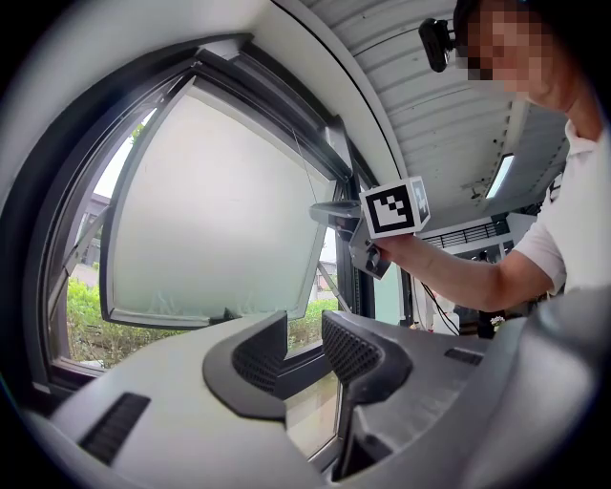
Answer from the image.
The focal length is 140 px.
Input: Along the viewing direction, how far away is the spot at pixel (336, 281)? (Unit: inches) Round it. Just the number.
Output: 26
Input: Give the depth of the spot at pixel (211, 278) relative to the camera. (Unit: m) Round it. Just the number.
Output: 0.43
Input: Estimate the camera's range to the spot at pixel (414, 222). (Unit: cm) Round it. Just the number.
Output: 14
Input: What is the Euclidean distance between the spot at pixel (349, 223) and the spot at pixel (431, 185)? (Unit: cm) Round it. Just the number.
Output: 299
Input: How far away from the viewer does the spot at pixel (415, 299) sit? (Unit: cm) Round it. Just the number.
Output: 217
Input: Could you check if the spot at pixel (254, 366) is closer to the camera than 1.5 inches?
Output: No
